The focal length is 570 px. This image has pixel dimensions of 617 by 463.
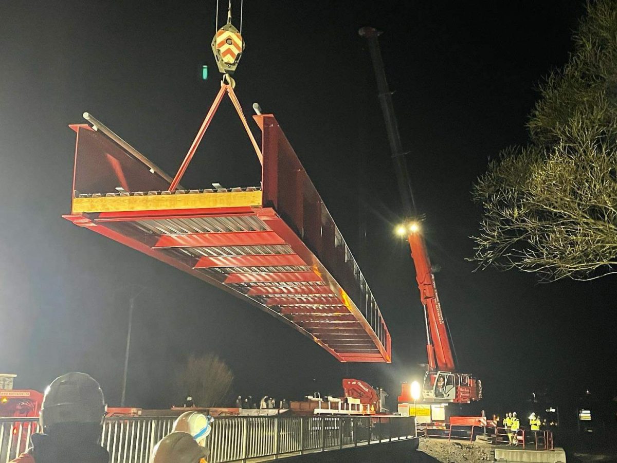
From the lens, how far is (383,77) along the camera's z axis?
25375 millimetres

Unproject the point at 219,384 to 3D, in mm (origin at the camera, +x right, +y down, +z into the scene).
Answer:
(-7940, 13638, 50750)

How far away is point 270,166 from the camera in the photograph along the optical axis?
843 cm

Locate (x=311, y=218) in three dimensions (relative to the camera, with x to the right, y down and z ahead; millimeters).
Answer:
(56, -256, 11352)

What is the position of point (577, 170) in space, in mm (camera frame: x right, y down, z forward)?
(4686, -1067, 9945)

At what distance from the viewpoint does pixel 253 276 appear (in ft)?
45.9

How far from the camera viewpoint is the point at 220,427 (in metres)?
9.32

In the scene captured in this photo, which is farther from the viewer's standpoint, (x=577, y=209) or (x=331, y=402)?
(x=331, y=402)

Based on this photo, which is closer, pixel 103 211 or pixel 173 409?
pixel 103 211

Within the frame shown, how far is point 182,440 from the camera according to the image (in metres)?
2.32

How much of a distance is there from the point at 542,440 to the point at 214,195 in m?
26.8

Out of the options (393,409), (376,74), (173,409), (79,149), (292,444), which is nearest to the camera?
(79,149)

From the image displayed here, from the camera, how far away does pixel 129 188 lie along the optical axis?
10078 millimetres

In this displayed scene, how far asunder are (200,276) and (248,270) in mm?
1112

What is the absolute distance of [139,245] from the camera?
10.8m

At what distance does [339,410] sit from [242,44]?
16.3m

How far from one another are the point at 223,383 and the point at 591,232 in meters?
45.1

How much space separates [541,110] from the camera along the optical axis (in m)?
11.1

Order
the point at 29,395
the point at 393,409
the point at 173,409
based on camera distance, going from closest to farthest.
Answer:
the point at 29,395, the point at 173,409, the point at 393,409

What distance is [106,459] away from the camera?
7.55ft

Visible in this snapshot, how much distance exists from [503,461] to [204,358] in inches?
1447

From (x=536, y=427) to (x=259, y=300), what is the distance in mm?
13966

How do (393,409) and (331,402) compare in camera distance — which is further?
(393,409)
